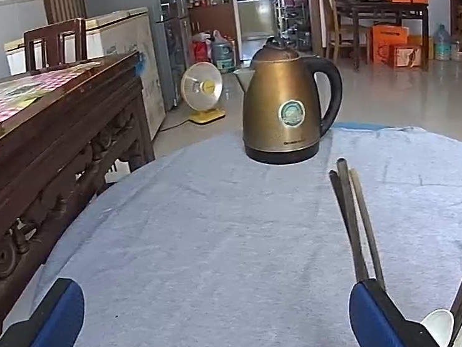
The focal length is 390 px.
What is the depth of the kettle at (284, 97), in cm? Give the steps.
True size ≈ 22.2 cm
Endpoints: (259, 161), (301, 55)
Size in pixels = √((301 − 259)² + (161 − 55)²) = 114 px
Distance = focal length × true size ÷ size in pixels = 390 × 22.2 ÷ 114 = 75.9 cm
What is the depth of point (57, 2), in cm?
242.6
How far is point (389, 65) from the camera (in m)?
3.887
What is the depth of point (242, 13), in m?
4.717
